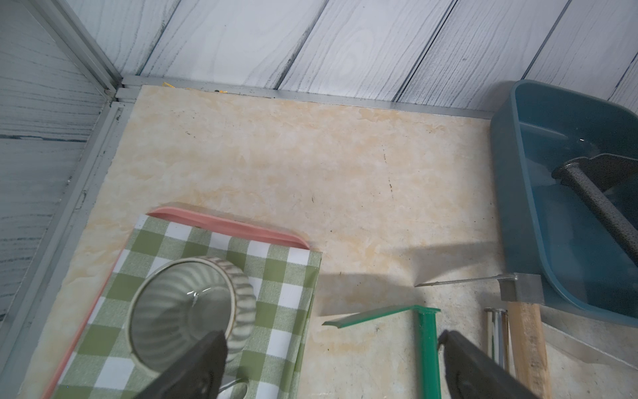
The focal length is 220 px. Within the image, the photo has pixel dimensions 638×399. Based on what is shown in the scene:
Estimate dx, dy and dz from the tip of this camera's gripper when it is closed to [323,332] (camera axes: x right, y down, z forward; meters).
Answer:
(-0.003, 0.082, 0.165)

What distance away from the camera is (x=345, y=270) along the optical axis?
290 millimetres

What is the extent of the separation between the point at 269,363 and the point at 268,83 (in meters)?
0.40

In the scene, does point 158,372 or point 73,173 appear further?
point 73,173

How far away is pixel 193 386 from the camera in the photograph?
0.07 m

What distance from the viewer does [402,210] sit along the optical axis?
13.14 inches

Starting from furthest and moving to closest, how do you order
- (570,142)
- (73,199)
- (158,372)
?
1. (570,142)
2. (73,199)
3. (158,372)

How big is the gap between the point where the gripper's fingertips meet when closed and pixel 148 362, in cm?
17.8

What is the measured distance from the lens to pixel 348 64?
380 millimetres

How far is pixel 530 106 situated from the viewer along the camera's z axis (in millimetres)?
397

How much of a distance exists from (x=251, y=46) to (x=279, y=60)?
0.151 ft

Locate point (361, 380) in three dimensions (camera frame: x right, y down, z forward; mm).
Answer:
(39, 176, 247)

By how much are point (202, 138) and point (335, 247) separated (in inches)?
9.97

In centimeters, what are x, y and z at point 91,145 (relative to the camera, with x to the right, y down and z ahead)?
(-36.3, -9.4, 34.5)

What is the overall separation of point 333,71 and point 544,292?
41.7 centimetres

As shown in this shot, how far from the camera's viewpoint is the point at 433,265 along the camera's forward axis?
12.10 inches

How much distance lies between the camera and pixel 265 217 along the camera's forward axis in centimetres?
30.4

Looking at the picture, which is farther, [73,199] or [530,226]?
[73,199]

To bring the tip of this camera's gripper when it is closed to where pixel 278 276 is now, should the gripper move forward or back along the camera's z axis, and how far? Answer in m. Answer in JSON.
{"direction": "forward", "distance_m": 0.170}

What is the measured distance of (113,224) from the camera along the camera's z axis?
0.28m

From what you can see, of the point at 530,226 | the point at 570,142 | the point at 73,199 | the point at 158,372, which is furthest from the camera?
the point at 570,142

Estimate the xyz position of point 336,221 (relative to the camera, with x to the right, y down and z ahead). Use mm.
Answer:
(15, 16, 314)

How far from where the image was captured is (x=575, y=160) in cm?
34.0

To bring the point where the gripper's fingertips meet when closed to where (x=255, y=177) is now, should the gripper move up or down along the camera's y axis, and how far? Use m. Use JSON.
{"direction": "up", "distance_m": 0.094}

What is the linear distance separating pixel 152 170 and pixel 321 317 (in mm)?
296

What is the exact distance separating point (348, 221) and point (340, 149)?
11.7 cm

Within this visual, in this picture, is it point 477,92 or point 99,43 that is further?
point 477,92
